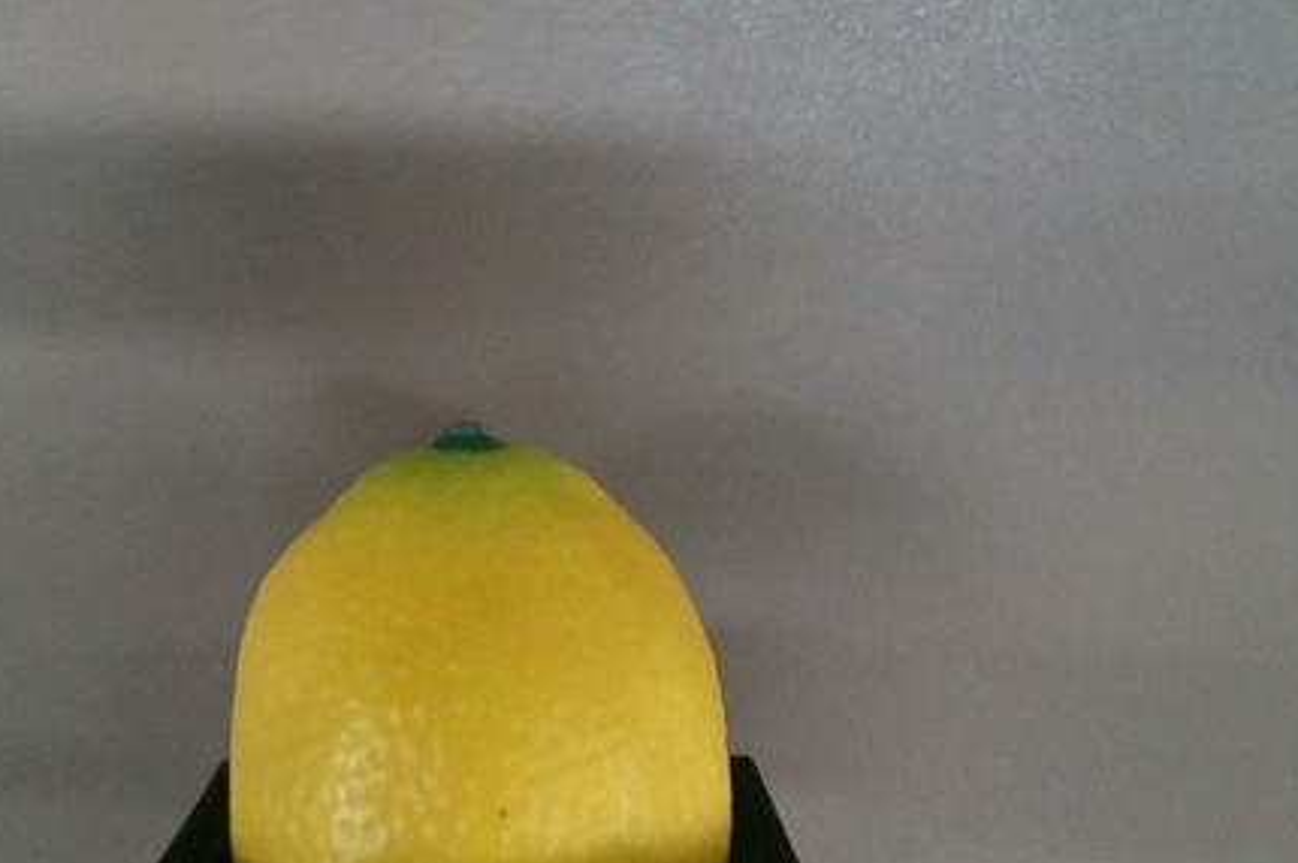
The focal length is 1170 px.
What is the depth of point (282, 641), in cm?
12.9
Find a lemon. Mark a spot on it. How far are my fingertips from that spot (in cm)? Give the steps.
Where the fingertips would meet: at (489, 810), depth ≈ 16.4 cm
Lemon: at (481, 804), depth ≈ 11.4 cm
Forward = object depth - fingertip depth = 11.4 - 16.4 = -5.0 cm
Right of the fingertips ≈ 0.2 cm
Down from the fingertips ≈ -1.9 cm
Straight-line distance = √(forward² + right² + down²) = √((-5.0)² + 0.2² + (-1.9)²) = 5.4 cm
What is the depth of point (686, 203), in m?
0.174
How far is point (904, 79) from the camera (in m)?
0.169
